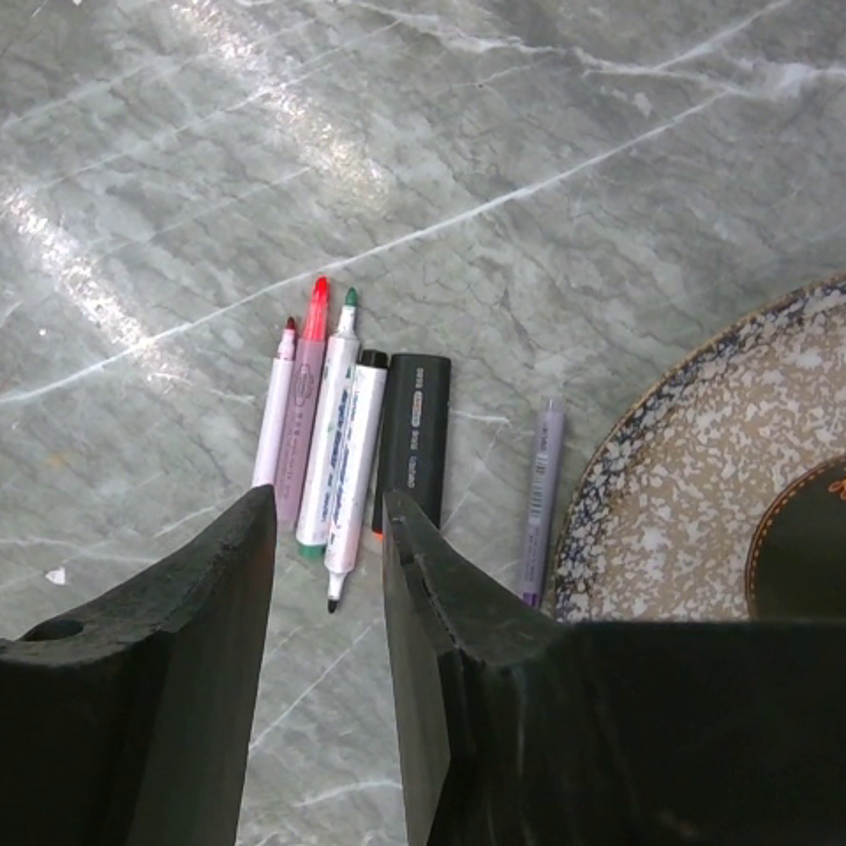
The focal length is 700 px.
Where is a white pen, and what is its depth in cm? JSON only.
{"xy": [284, 362], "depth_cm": 28.2}
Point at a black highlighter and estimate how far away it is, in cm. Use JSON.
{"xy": [416, 395], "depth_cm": 27.5}
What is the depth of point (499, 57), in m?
0.269
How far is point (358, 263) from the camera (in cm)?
28.3
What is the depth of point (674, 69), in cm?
26.5
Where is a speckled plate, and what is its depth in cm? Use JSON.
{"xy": [792, 388], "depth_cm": 26.7}
